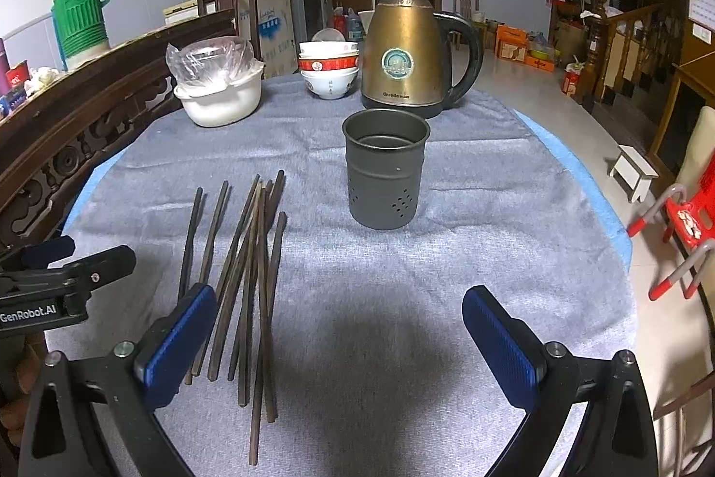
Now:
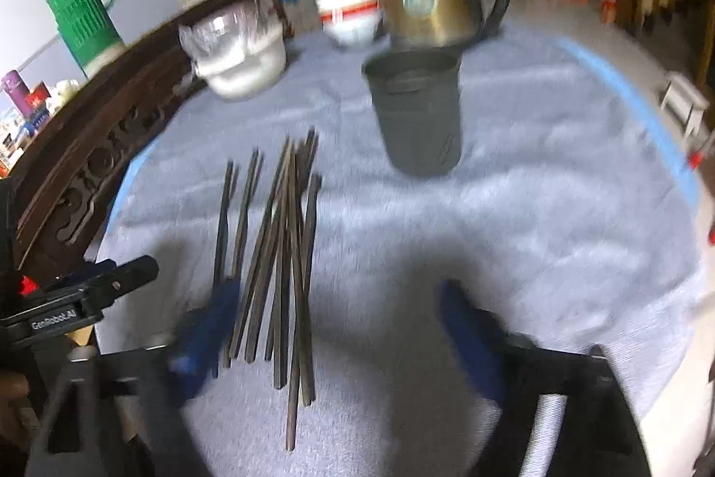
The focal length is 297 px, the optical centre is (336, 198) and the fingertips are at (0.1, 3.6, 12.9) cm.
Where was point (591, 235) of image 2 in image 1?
[528, 287]
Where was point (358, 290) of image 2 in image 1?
[318, 323]
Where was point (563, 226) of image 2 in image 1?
[503, 278]
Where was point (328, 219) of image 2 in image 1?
[291, 257]
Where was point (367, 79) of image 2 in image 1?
[345, 136]
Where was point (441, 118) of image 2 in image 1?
[404, 179]
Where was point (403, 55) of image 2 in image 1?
[379, 118]
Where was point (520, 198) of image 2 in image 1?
[467, 252]
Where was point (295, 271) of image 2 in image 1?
[260, 299]
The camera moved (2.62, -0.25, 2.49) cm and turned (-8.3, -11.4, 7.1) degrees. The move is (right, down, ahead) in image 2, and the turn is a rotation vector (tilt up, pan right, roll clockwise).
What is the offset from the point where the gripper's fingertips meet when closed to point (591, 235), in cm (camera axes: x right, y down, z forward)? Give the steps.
Match in image 1: (528, 287)
Lens distortion: too large to triangulate
Depth by eye ≈ 17.2 cm
Right of the camera ≈ 20.5 cm
Down from the camera ≈ 3.0 cm
Offset = (right, down, depth) − fingertips = (20.5, 3.0, 17.2) − (0.1, 3.6, 12.9) = (20.4, -0.6, 4.3) cm
Is that point where the fingertips would close? no
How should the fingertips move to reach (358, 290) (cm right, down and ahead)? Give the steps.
Match in image 1: (318, 323)
Lens distortion: small
Corrected for the turn = (318, 323) rotated by (8.3, 11.4, -7.1) degrees = (389, 274)
Parallax in x = 389 − 358 = 31 px
Pixels from centre = 389 − 336 = 53 px
Depth = (focal length × move right − pixels from centre × move ahead) / parallax = (297 × 2.62 − 53 × 2.49) / 31 = (778.14 − 131.97) / 31 = 646.17 / 31 = 20.8 cm
Right of the camera ≈ 1.5 cm
Down from the camera ≈ 6.7 cm
Offset = (right, down, depth) − fingertips = (1.5, 6.7, 20.8) − (0.1, 3.6, 12.9) = (1.4, 3.1, 7.9) cm
Is that point where the fingertips would close? no
